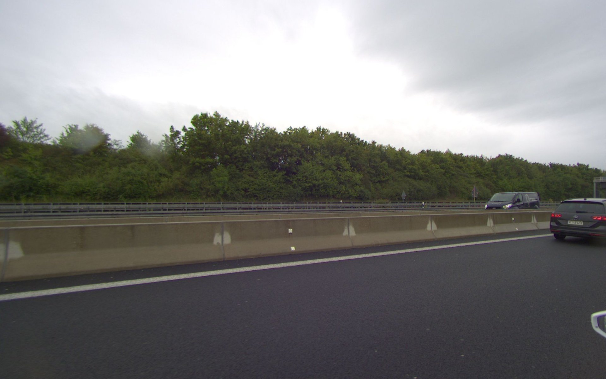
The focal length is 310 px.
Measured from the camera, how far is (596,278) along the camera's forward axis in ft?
19.0

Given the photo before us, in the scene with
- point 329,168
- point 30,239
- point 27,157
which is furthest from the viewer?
point 329,168

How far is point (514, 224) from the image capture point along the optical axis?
13113 mm

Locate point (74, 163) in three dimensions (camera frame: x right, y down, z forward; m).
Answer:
(-29.41, -3.45, 39.68)

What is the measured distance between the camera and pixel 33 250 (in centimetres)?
514

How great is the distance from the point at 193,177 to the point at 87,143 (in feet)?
46.2

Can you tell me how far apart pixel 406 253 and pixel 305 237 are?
2545mm

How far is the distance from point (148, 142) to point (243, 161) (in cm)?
1627

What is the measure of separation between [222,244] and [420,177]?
6475cm

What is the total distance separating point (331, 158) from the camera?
54.9m

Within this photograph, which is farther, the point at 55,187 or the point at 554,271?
the point at 55,187

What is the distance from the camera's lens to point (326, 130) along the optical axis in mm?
65552

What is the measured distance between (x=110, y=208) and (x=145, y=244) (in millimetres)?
18309

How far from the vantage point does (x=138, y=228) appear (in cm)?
602

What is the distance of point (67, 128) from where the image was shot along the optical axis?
45.6 metres

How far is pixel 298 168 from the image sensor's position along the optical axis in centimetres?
5184

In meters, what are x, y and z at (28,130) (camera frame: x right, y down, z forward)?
(-35.94, -7.68, 40.36)

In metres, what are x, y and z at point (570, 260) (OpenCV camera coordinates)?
(6.05, 1.51, 7.09)

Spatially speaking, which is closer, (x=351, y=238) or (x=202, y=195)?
(x=351, y=238)

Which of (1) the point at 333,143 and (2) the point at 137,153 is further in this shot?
(1) the point at 333,143

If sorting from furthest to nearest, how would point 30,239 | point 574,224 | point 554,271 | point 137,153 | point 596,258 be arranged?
point 137,153, point 574,224, point 596,258, point 554,271, point 30,239

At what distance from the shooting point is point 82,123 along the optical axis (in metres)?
46.1

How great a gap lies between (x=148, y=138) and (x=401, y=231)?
53.8m
